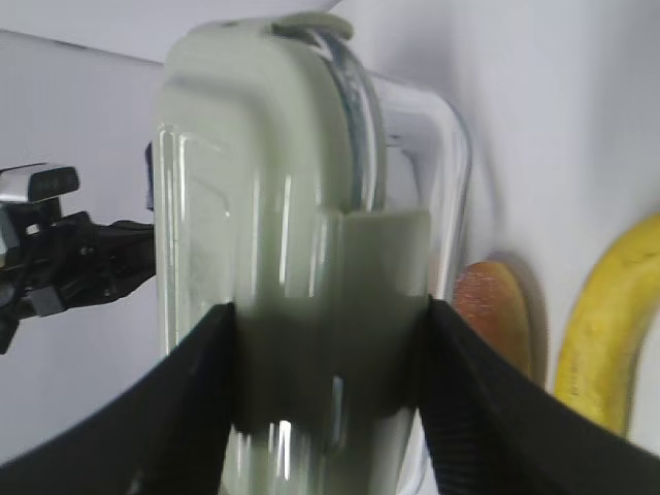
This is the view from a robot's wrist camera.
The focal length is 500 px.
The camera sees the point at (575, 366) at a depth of 0.29 meters.
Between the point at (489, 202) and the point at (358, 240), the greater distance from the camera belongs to the point at (489, 202).
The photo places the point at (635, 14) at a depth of 0.30 meters.
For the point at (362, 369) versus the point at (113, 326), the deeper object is the point at (113, 326).
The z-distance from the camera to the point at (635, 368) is 0.27 meters.
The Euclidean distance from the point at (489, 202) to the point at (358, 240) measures 0.32 meters.
